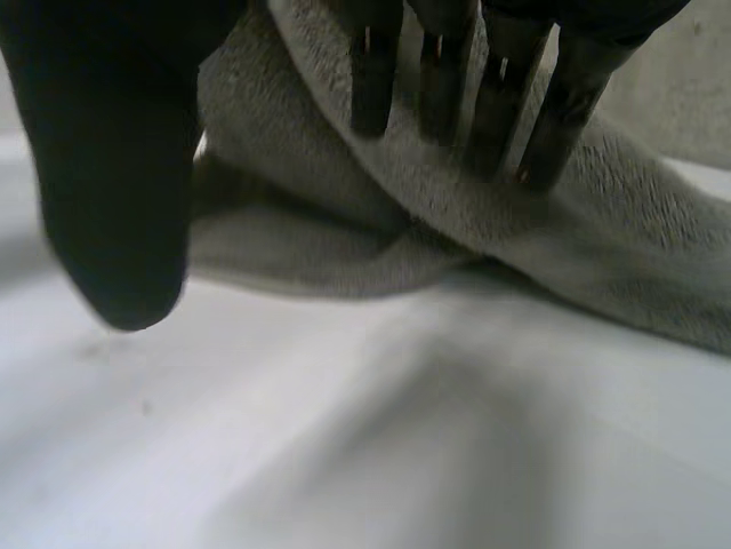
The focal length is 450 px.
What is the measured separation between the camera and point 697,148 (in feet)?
1.906

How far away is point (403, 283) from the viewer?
303 millimetres

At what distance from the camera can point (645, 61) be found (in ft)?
1.907

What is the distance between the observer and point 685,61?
0.556 m

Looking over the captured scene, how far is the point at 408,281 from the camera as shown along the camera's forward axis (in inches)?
11.92

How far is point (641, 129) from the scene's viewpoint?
24.10 inches

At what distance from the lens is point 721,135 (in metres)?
0.561
